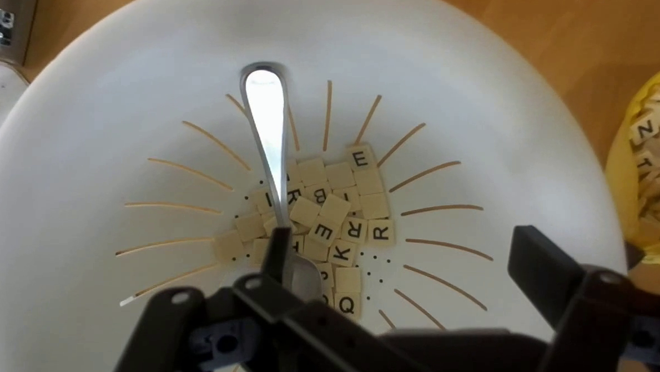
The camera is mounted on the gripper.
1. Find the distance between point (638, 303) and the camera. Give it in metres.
0.110 metres
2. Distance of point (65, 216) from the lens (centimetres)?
18.9 centimetres
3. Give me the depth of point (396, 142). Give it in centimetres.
27.0 centimetres
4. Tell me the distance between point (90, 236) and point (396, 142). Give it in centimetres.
18.6 centimetres
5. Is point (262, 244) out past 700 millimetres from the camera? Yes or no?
no
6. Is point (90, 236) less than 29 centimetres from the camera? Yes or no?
yes
